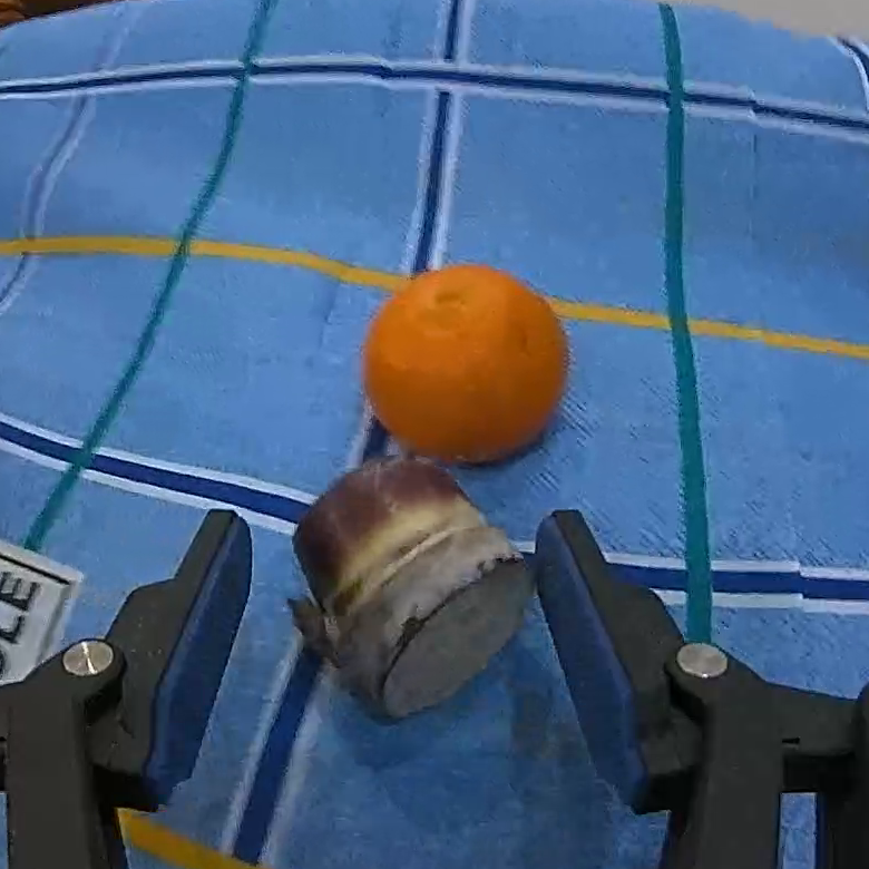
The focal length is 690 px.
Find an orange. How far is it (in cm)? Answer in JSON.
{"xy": [465, 359], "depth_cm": 14.4}
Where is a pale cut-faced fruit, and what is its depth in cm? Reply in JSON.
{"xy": [421, 591], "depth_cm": 10.0}
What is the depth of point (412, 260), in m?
0.206
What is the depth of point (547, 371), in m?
0.146
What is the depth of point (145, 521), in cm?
15.4
